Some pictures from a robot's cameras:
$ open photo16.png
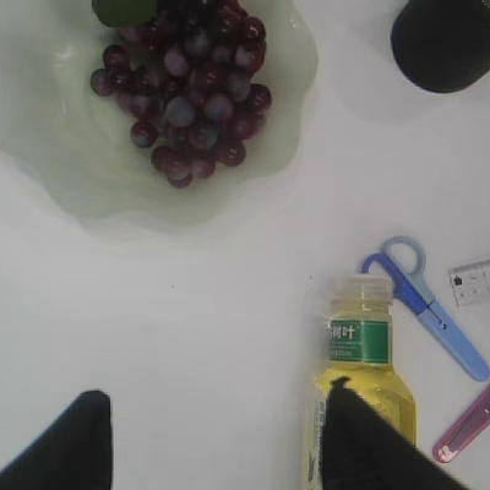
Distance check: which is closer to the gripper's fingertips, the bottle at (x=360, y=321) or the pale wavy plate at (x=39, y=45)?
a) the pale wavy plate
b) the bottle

b) the bottle

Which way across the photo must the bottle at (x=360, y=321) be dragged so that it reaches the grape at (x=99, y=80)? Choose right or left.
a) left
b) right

a) left

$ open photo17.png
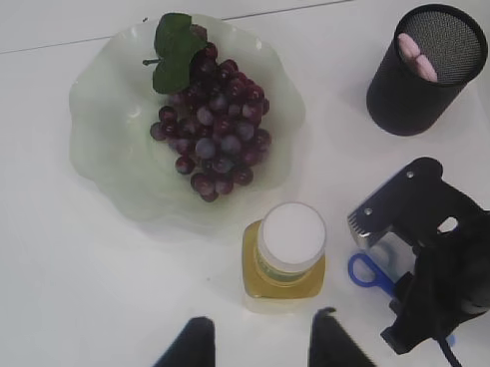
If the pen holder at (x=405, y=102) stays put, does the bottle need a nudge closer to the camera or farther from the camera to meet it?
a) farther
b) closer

a) farther

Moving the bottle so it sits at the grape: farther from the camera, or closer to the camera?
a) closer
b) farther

b) farther

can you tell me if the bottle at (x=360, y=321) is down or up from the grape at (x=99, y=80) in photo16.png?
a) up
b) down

b) down

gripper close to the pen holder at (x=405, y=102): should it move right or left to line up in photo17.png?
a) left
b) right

b) right

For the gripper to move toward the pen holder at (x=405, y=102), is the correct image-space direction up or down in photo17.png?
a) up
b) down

a) up

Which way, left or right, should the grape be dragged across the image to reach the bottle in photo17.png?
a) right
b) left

a) right

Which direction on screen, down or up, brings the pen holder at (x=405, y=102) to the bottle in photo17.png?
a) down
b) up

a) down

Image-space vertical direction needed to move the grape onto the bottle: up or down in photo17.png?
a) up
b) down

b) down

